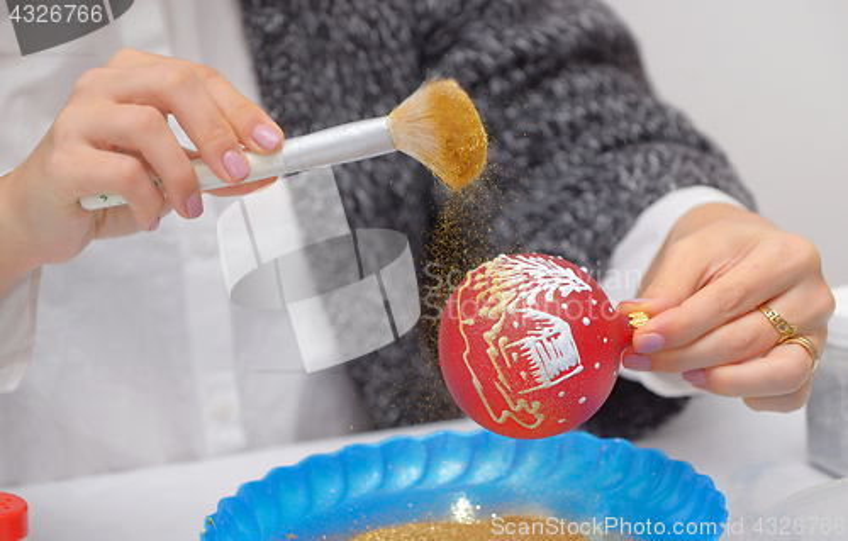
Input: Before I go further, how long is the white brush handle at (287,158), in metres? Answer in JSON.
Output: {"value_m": 0.134}
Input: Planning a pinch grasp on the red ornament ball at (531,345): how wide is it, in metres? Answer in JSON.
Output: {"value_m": 0.084}
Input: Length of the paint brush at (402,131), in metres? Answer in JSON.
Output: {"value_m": 0.179}
